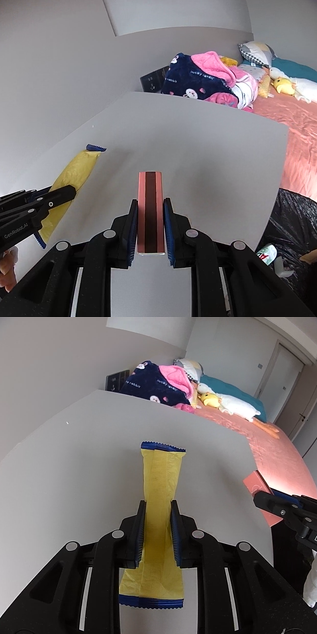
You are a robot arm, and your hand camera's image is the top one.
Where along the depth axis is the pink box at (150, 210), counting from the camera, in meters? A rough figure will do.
Close to 0.11 m.
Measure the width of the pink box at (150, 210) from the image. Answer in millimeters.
I'd estimate 18 mm.
